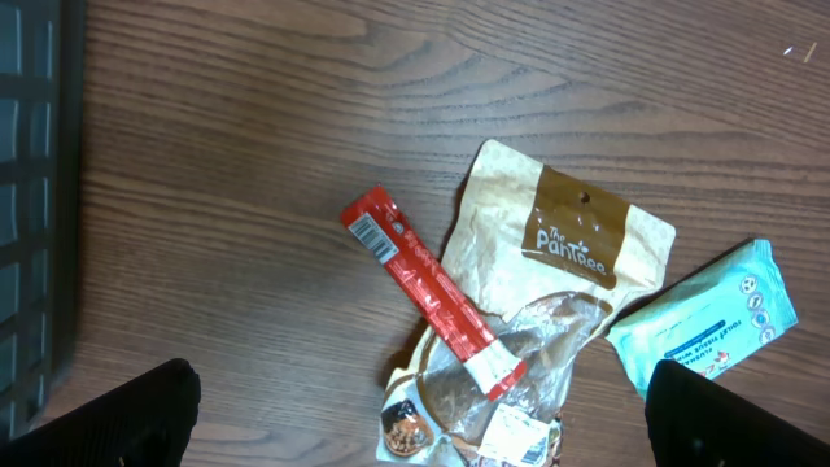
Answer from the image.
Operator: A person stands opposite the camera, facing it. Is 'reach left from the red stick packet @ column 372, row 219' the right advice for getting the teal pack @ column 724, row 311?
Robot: Yes.
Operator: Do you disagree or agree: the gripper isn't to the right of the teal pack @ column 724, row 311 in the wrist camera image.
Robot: Agree.
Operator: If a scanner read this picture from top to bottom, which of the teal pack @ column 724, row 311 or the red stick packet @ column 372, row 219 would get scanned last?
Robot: The teal pack.
